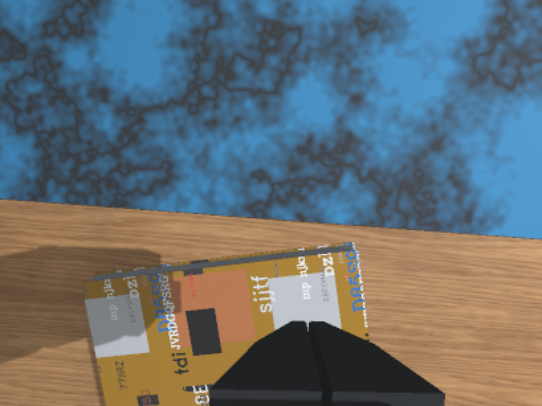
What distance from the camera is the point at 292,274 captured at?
24.0 centimetres

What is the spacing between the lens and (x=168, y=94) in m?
0.242

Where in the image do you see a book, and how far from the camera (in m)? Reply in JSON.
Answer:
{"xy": [204, 331], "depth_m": 0.251}

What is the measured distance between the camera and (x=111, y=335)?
0.257 m

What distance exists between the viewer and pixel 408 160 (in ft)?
0.784

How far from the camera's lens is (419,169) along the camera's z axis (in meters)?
0.240

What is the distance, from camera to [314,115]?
23.8cm

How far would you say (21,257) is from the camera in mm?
269
